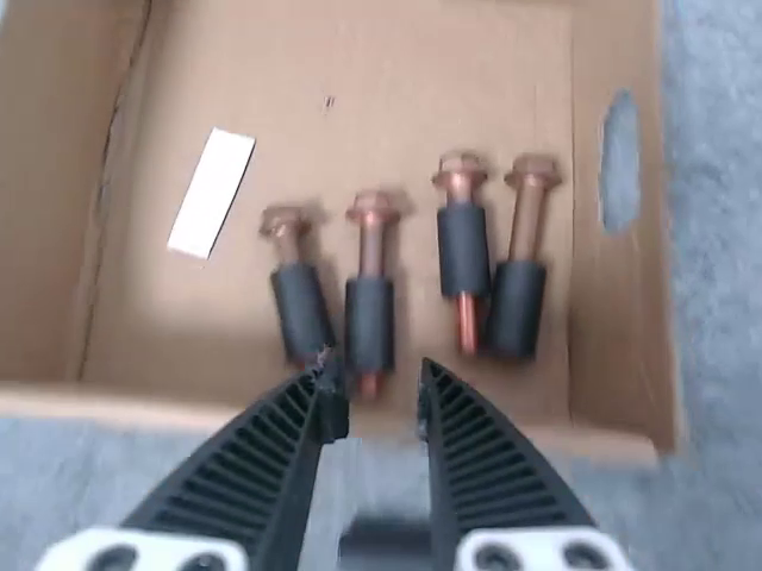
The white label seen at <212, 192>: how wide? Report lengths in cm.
1.9 centimeters
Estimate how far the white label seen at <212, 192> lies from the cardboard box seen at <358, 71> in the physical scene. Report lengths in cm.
7.9 centimeters
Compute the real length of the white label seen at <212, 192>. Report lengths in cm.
5.3 centimeters
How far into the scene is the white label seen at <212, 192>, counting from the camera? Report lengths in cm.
21.4 centimeters
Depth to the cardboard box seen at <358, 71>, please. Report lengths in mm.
225 millimeters
